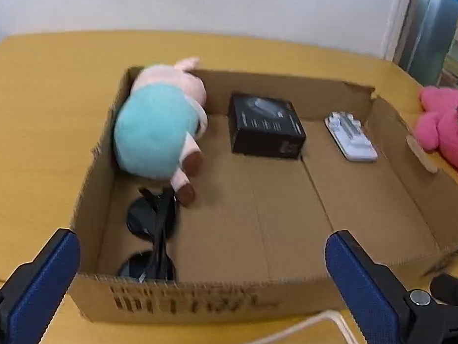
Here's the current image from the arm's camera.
Input: Does a 1 in opening suffice to grasp the teal plush at pixel x=153, y=122 across its width?
Output: no
Input: how long is the teal plush at pixel x=153, y=122
Output: about 4.4 in
Input: Next: the pink plush at pixel x=449, y=127 or the teal plush at pixel x=153, y=122, which is closer to the camera?
Output: the teal plush
Input: How far away from the viewer does the cardboard box at pixel x=247, y=252 sit?
Output: about 11.8 in
Input: Compute the norm of the vector from the cardboard box at pixel x=247, y=252 to the pink plush at pixel x=449, y=127.
Output: about 19.7 in
